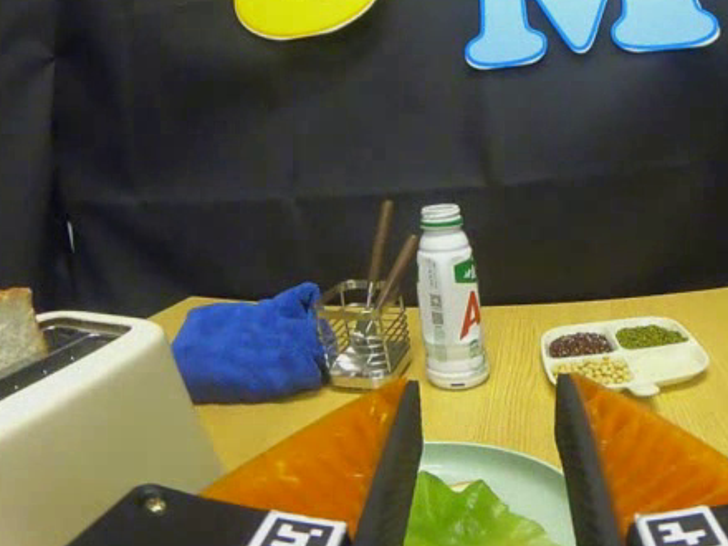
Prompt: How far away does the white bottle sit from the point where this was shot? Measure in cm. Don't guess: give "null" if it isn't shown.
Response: 50.8

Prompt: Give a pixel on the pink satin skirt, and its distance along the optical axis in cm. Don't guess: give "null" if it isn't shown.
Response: null

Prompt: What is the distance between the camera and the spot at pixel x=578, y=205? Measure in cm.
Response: 69.8

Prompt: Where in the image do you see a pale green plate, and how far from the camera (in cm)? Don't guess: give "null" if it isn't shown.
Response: x=503, y=475, 35.7 centimetres

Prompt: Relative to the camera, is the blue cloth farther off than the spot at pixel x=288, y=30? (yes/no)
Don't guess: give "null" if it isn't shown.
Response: no

